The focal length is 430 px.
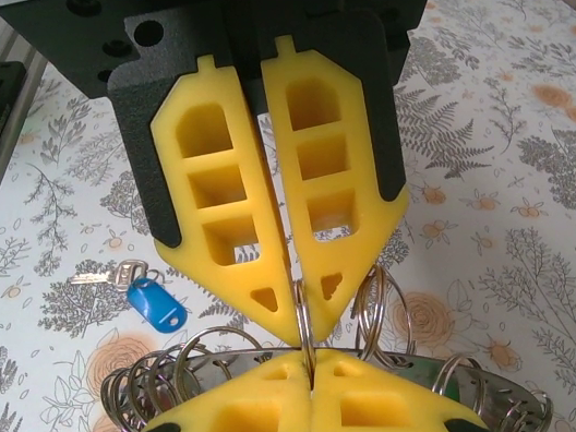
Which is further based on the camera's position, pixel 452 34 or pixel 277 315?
pixel 452 34

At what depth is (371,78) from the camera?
8.7 cm

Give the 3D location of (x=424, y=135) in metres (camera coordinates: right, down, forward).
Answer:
(0.133, -0.078, 0.406)

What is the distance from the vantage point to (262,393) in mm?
72

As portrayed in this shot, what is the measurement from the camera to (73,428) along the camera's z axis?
0.798ft

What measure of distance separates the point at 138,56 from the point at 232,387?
84 millimetres

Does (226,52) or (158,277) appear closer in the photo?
(226,52)

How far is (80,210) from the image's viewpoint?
34.8 centimetres

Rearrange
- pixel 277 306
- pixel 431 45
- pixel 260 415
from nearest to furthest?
1. pixel 260 415
2. pixel 277 306
3. pixel 431 45

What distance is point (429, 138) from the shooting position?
40.3 cm

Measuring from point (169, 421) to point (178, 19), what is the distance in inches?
3.01

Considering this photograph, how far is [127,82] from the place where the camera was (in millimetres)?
87

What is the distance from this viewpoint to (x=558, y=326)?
0.278 metres

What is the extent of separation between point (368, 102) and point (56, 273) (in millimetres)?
294

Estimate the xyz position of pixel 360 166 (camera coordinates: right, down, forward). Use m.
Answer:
(0.015, -0.010, 0.089)

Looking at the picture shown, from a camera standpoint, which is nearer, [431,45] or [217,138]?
[217,138]

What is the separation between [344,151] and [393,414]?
2.07 inches

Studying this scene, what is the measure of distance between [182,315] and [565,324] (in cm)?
25.7

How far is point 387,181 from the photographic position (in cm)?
8.9

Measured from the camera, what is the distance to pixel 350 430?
61mm

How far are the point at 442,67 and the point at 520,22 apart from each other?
0.183m

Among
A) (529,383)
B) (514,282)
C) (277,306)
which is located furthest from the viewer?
(514,282)

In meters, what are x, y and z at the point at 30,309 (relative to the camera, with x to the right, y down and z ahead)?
(-0.173, 0.063, 0.291)
